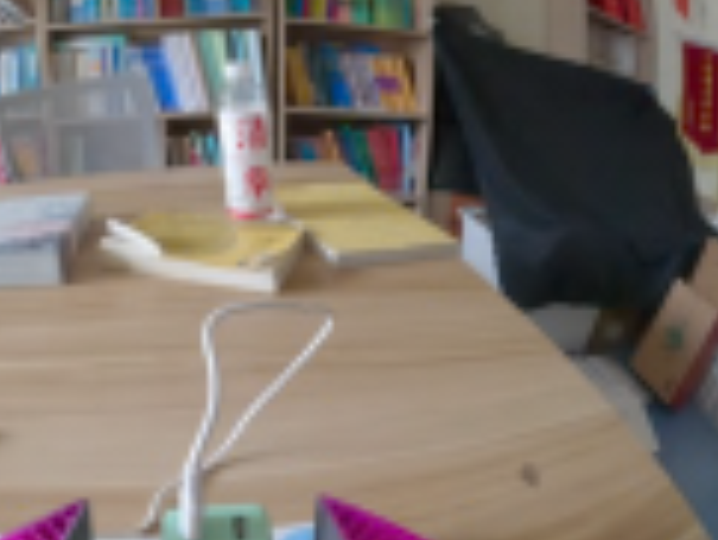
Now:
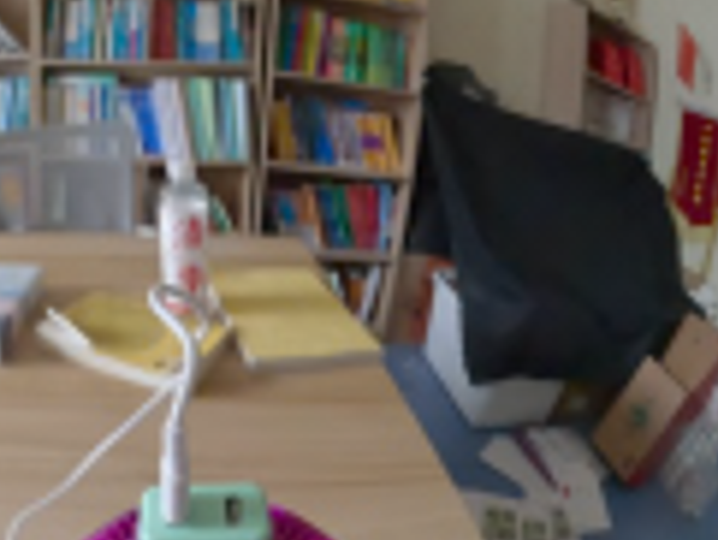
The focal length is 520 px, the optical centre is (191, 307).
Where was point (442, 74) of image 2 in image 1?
[449, 14]
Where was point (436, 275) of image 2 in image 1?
[462, 212]
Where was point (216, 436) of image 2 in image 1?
[317, 325]
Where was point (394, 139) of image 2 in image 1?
[409, 80]
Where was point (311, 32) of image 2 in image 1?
out of view
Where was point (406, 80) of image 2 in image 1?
[415, 21]
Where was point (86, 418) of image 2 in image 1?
[170, 321]
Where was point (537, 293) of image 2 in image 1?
[566, 220]
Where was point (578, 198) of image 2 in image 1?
[593, 129]
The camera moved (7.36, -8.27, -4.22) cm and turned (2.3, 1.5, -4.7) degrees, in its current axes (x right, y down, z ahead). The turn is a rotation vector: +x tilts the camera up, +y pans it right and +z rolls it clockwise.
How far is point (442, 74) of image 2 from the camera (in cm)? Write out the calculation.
Match in image 1: (449, 14)
Lens distortion: too large to triangulate
Depth by eye ≈ 180.7 cm
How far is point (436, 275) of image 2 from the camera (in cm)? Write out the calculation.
Match in image 1: (462, 212)
Lens distortion: too large to triangulate
Depth by eye ≈ 191.8 cm
